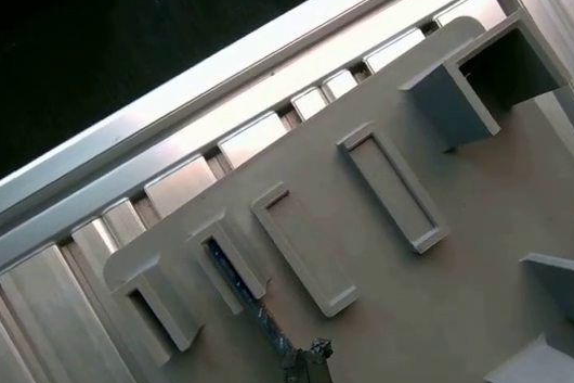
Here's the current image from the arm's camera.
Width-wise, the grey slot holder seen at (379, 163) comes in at 0.02 m.
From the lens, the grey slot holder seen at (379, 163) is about 0.18 m away.
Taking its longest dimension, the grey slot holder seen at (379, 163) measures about 0.06 m.
